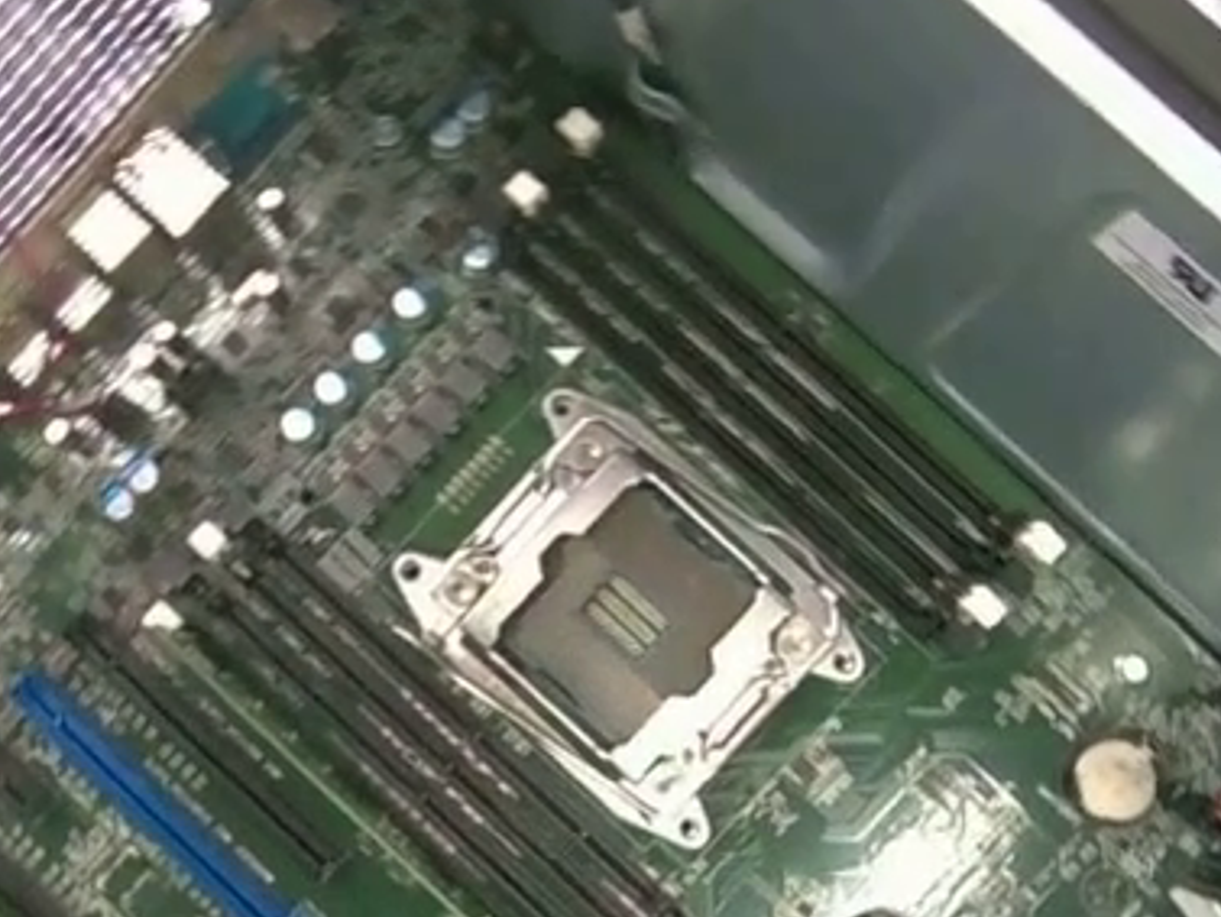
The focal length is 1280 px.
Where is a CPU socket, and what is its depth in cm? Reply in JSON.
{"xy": [623, 610], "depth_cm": 31.7}
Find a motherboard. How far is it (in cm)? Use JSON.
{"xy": [471, 617], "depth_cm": 31.2}
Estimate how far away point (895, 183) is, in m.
0.24
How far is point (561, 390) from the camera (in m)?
0.32
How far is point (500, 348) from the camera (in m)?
0.32
